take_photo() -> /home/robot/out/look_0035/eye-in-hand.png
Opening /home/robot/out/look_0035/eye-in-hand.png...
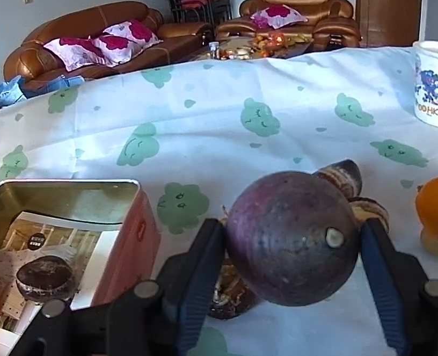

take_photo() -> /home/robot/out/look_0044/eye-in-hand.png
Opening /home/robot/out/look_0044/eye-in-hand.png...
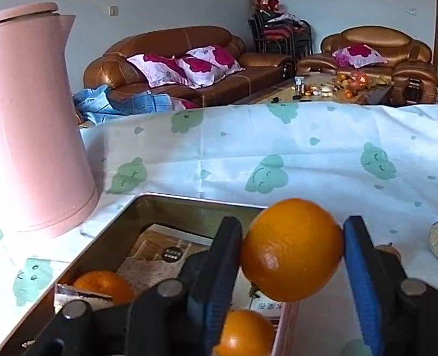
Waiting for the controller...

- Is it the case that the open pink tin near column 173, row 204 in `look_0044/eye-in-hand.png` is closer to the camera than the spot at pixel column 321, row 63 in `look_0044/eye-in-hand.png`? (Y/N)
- Y
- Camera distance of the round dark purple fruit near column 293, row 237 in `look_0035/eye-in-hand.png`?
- around 0.10 metres
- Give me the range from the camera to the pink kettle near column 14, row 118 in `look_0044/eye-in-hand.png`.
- around 0.27 metres
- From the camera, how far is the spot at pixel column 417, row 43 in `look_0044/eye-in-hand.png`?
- around 3.03 metres
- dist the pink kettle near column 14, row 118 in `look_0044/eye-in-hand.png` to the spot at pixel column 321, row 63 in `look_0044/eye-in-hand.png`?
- around 3.37 metres
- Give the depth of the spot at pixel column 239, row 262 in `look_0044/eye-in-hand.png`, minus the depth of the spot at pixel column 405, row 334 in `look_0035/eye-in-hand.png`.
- 0.05 metres
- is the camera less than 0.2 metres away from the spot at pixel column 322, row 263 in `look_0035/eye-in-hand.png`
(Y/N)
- Y
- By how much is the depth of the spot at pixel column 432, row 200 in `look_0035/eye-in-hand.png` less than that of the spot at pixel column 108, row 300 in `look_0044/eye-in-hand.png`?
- 0.04 metres
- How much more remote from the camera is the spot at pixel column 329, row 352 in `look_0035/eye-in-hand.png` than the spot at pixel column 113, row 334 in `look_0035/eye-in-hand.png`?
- around 0.08 metres
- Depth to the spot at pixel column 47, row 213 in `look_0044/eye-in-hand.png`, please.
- around 0.31 metres
